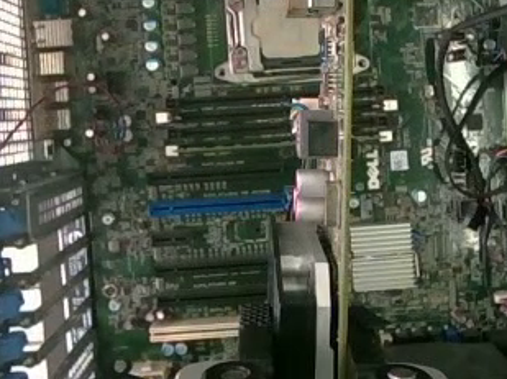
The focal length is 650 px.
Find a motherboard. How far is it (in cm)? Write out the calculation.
Pixel: (178, 71)
Endpoints: (58, 139), (439, 126)
Apparent size = √((439 − 58)² + (139 − 126)²) = 381 px
Actual size ≈ 25.3 cm
Distance from the camera = focal length × actual size ÷ apparent size = 650 × 25.3 ÷ 381 = 43.2 cm
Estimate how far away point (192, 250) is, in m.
0.434
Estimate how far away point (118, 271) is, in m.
0.435
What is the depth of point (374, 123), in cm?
43.2
